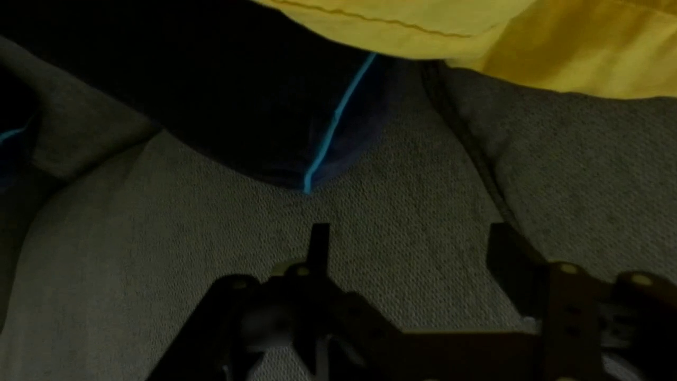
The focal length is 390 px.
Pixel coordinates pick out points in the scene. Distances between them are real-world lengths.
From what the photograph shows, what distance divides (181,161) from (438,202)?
0.256m

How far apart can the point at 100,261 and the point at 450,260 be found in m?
0.346

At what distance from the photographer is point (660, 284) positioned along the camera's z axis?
0.365ft

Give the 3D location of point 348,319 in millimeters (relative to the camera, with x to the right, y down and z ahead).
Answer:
(2, 30, 90)

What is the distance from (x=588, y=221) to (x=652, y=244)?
1.45 inches

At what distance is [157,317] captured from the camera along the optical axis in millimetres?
344

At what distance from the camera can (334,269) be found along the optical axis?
296mm

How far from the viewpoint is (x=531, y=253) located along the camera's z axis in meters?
0.135

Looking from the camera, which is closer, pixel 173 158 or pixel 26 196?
pixel 173 158

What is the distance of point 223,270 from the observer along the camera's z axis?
1.073 feet

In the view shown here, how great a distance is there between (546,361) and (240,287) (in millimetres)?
77

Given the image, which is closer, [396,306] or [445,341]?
[445,341]

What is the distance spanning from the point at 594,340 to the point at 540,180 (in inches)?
9.06

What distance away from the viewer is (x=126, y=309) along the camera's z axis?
1.184 feet

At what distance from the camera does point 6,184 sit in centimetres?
43.0

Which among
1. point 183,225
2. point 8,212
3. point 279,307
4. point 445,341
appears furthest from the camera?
point 8,212

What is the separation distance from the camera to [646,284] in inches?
4.38

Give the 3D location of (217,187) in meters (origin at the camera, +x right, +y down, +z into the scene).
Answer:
(-0.114, -0.005, 0.356)

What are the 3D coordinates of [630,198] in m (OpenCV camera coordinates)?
(0.188, 0.004, 0.253)

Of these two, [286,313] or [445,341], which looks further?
[286,313]

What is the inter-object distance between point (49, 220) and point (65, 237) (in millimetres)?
70

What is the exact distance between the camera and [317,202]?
0.313 meters

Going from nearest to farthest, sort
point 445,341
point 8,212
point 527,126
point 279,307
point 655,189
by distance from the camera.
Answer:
point 445,341 < point 279,307 < point 655,189 < point 527,126 < point 8,212
